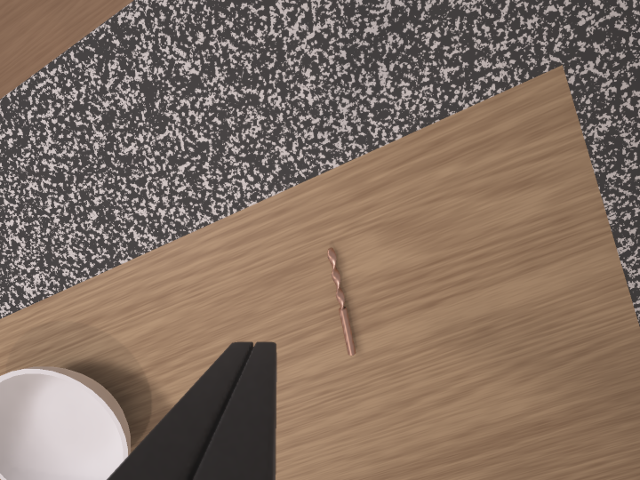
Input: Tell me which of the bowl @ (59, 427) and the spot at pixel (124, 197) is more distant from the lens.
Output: The bowl @ (59, 427)
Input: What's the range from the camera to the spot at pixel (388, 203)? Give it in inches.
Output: ~6.7 inches
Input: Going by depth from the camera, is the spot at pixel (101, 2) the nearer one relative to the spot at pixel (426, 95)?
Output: No
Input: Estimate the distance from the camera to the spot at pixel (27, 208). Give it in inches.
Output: ~7.4 inches
